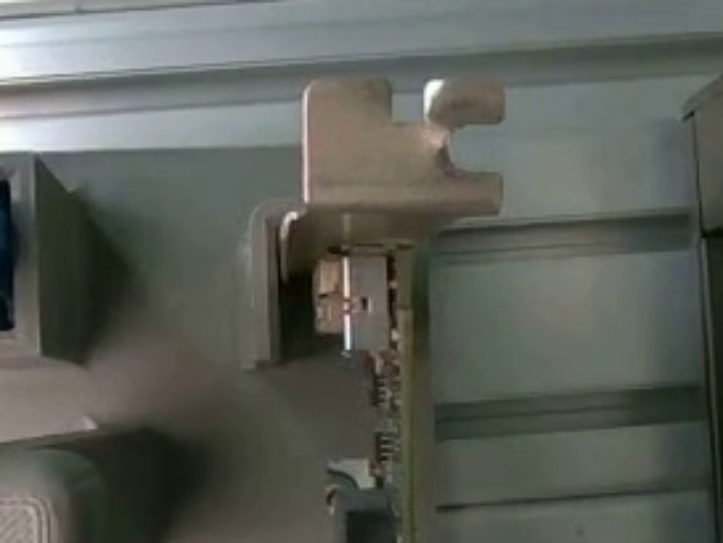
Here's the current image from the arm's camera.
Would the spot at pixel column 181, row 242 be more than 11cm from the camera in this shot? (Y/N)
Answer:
Y.
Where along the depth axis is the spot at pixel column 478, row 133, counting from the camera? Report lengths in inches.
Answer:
Approx. 9.7in.
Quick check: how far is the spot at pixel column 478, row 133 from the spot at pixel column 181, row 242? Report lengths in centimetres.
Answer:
Approx. 7.2cm.
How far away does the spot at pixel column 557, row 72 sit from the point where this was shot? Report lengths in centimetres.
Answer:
Approx. 25.1cm.
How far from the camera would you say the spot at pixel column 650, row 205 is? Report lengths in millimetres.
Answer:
Approx. 248mm.
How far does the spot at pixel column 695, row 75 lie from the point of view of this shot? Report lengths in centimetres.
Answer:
Approx. 25.3cm.
